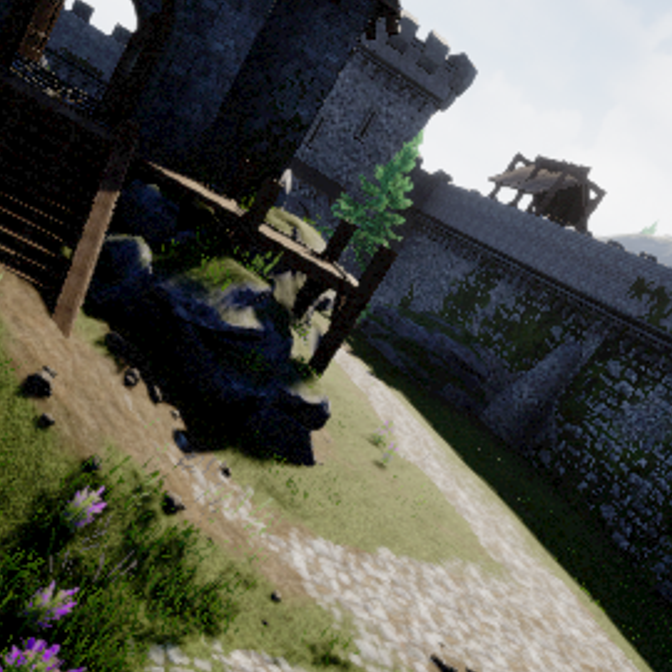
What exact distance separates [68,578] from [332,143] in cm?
4924

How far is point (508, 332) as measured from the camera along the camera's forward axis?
45358 millimetres

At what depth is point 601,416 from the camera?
36.7 m

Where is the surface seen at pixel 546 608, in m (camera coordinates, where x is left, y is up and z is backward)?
(-4.80, -6.40, -18.63)

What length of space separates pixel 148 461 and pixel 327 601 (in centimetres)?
376

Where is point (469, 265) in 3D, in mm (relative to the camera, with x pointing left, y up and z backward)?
(-8007, 4131, -52283)

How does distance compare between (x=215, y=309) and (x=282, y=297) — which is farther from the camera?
(x=282, y=297)

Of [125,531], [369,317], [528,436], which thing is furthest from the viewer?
[369,317]

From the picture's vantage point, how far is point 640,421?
114 ft

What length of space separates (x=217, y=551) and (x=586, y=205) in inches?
1700

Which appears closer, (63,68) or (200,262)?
(200,262)

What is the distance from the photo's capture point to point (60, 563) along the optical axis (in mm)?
8976

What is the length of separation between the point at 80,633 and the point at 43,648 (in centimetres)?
85

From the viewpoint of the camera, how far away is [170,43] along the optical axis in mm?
17612

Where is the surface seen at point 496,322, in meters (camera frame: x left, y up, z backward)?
(-8.75, 0.50, -46.80)

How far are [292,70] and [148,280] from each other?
981 centimetres

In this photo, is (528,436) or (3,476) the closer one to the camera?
(3,476)

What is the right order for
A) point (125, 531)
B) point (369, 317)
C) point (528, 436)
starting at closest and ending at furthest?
1. point (125, 531)
2. point (528, 436)
3. point (369, 317)

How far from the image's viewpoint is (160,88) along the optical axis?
18030 millimetres

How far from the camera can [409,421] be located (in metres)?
29.9

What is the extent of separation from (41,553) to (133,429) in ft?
10.9

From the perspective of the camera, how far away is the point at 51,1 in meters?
26.4

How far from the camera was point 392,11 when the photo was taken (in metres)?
21.4
